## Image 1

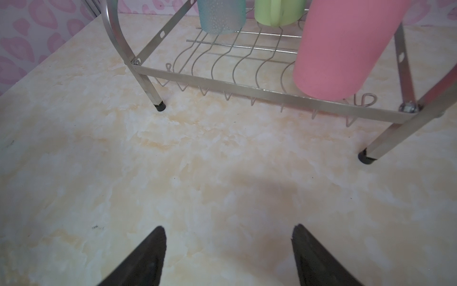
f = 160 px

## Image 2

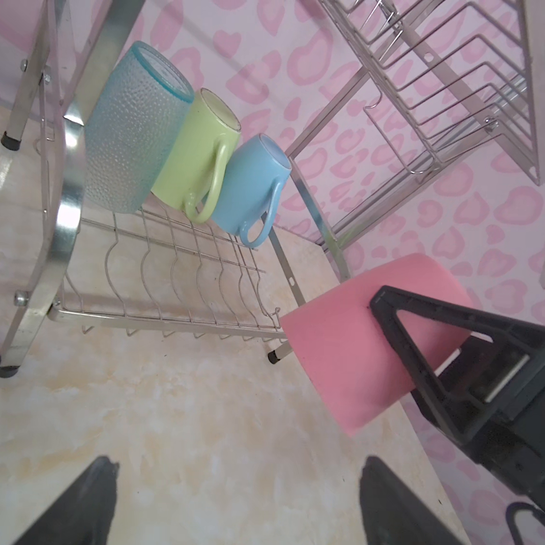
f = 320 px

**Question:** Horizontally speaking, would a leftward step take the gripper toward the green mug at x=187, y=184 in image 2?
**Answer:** Yes.

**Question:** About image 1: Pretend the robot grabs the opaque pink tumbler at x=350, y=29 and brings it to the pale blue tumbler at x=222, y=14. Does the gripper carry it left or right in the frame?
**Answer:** Left.

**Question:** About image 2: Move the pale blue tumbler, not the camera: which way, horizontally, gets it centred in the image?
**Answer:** Right.

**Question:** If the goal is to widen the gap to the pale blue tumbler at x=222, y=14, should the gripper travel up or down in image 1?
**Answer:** Down.

